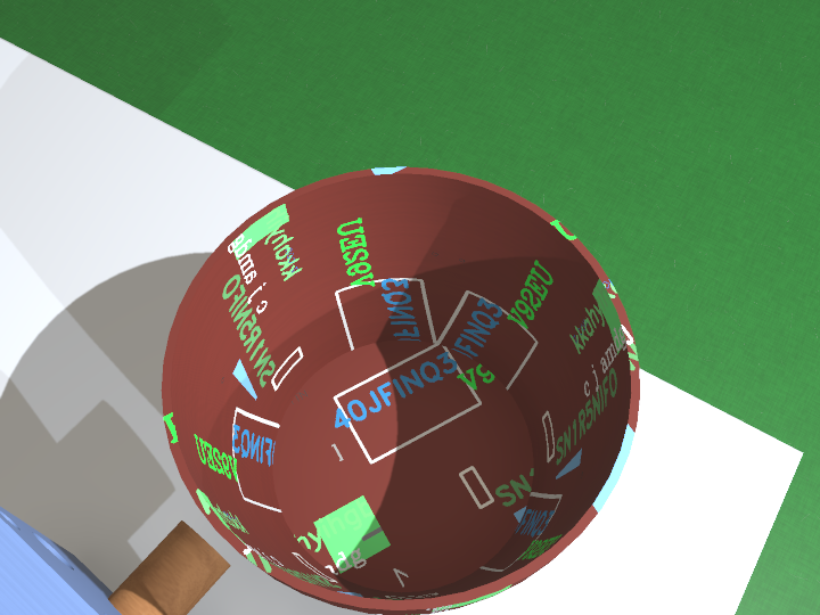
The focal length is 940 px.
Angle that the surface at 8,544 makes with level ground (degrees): 0
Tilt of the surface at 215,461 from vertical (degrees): 10
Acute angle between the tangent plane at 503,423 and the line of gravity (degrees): 90
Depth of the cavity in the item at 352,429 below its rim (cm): 12.5
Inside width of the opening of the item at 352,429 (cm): 18.4
